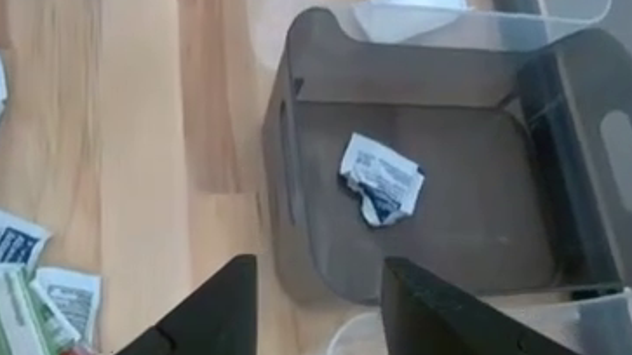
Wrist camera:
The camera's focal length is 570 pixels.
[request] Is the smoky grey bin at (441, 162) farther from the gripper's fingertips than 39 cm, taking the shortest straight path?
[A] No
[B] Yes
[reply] [A]
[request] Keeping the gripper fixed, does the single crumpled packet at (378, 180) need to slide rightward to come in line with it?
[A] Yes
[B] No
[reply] [B]
